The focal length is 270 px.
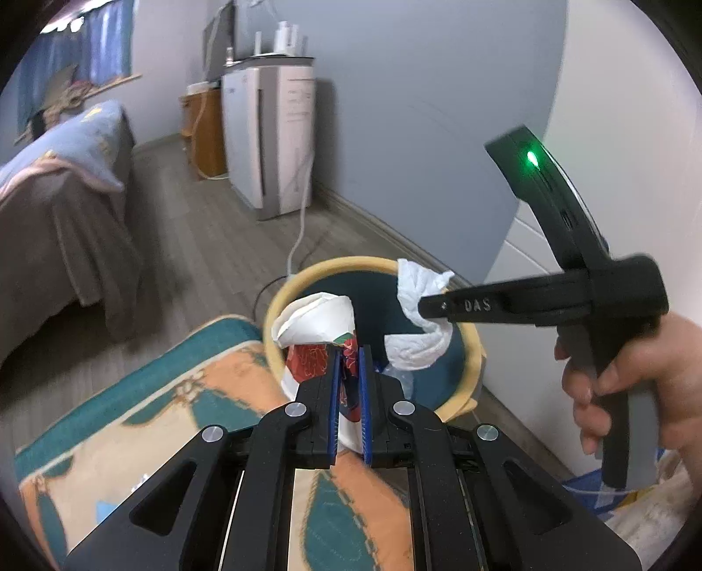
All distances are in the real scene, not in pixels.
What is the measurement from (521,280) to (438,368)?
31.7 cm

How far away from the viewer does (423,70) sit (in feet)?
1.608

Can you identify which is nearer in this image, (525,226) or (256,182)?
(525,226)

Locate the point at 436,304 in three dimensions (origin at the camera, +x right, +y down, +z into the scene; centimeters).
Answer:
(6.4, 1.0, 19.6)

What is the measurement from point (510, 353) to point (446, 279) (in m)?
0.344

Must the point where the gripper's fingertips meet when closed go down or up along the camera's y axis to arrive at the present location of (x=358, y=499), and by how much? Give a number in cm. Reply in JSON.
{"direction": "down", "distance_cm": 15.5}

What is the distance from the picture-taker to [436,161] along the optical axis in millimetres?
607

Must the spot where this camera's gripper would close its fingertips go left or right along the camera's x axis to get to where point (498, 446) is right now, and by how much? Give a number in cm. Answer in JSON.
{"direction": "right", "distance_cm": 4.1}

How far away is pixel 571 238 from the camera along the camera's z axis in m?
0.086

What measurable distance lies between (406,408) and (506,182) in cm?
59.2

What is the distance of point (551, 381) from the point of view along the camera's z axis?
38.4 cm

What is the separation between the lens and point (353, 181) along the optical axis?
2.896 feet

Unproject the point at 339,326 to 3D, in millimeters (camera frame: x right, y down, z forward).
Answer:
(-6, 18, 132)

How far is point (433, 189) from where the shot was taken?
0.653 m

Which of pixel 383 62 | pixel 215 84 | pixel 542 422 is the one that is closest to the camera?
pixel 542 422

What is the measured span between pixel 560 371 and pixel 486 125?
1.712 feet

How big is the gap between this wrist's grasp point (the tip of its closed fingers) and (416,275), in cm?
13.0

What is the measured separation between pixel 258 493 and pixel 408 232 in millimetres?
799

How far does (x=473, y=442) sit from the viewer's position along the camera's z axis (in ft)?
0.208

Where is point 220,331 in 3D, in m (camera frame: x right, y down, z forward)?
(-0.167, 0.053, 0.311)

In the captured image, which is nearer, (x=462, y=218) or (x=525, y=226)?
(x=525, y=226)

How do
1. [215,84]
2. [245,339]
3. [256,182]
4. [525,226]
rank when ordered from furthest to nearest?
[215,84]
[256,182]
[525,226]
[245,339]

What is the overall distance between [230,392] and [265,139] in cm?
79.5

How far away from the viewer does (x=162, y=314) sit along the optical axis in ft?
1.960

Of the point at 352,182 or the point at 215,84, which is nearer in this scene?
the point at 352,182

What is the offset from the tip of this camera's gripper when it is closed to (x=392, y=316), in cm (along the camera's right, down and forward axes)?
(6.9, 1.0, 31.5)

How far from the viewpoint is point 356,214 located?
0.929m
